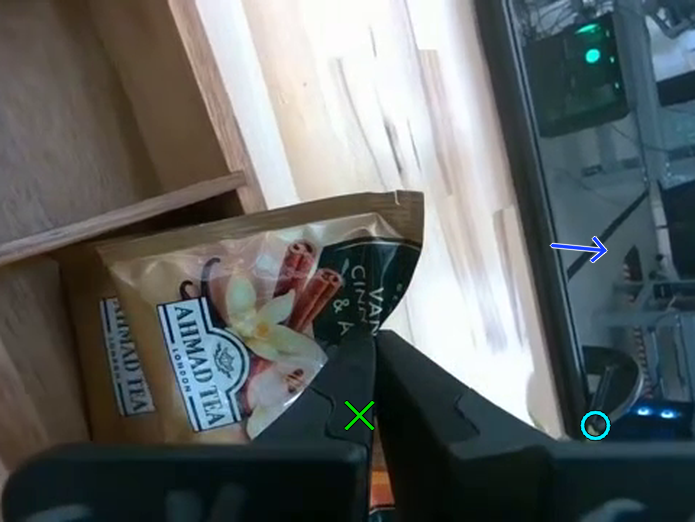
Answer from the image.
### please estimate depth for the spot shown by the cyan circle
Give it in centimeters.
~39.8 centimetres.

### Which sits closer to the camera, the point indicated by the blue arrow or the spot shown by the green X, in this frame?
The spot shown by the green X.

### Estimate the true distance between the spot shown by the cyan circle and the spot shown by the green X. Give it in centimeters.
~40.7 centimetres.

